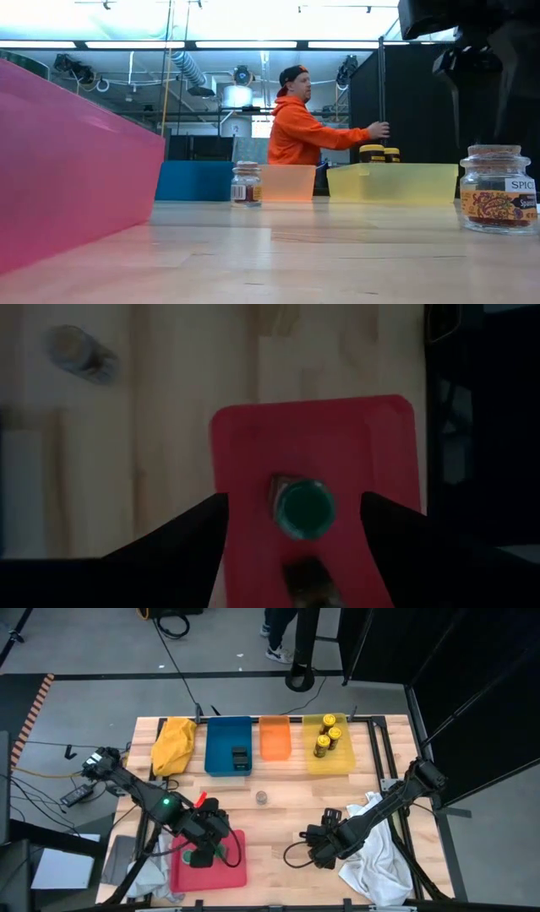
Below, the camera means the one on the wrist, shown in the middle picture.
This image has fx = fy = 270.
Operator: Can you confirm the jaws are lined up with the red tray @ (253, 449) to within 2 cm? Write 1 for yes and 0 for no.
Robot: 0
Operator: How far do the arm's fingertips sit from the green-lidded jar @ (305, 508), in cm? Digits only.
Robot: 10.3
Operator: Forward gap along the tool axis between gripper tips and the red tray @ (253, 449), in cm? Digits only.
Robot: 19.8
